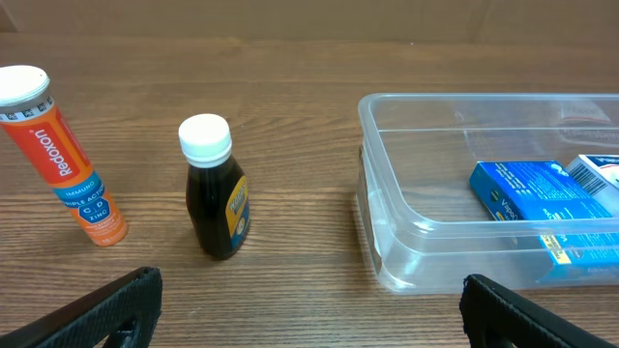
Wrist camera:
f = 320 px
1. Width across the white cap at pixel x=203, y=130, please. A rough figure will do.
3 centimetres
